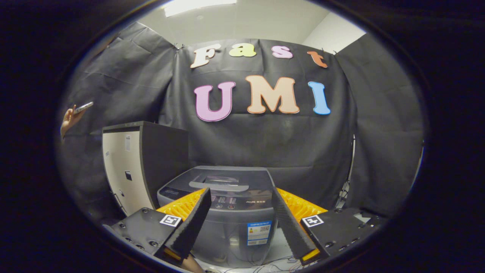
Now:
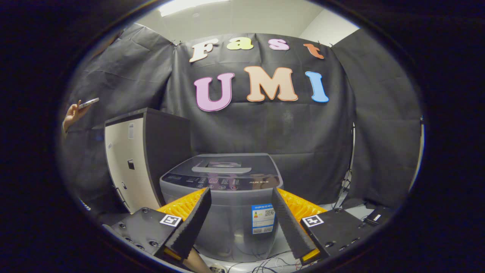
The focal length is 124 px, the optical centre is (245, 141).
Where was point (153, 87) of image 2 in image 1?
[153, 93]
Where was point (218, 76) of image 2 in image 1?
[219, 85]
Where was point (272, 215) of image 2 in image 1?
[267, 230]
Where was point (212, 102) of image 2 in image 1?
[212, 112]
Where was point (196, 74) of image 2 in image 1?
[196, 81]
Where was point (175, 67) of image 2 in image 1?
[176, 72]
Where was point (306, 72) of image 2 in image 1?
[309, 83]
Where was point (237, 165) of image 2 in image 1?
[234, 180]
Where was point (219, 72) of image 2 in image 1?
[220, 81]
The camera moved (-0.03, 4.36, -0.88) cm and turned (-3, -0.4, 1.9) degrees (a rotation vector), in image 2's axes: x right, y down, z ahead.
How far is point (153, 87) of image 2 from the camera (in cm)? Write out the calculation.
Same point in image 1: (153, 93)
Lens distortion: too large to triangulate
Estimated depth: about 61.0 cm
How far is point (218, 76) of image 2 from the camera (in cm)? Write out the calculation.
Same point in image 1: (219, 85)
Lens distortion: too large to triangulate
Estimated depth: about 72.2 cm
